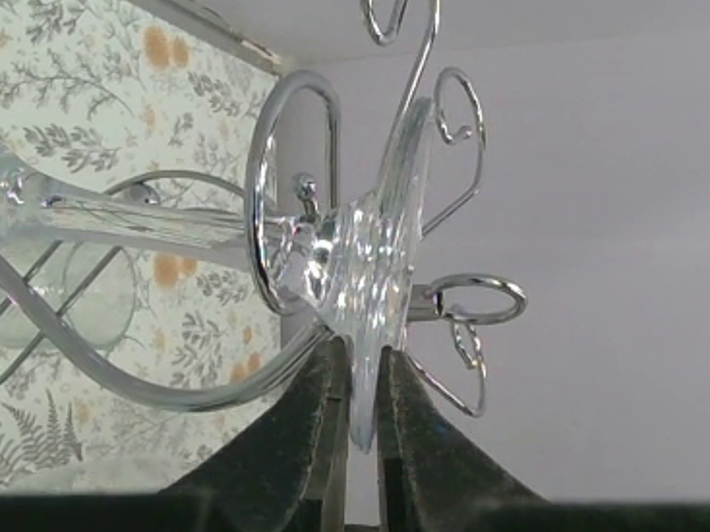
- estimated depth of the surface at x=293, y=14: 0.809 metres
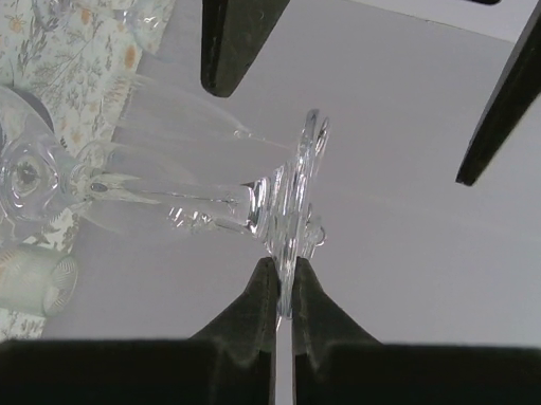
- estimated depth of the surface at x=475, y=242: 0.712 metres
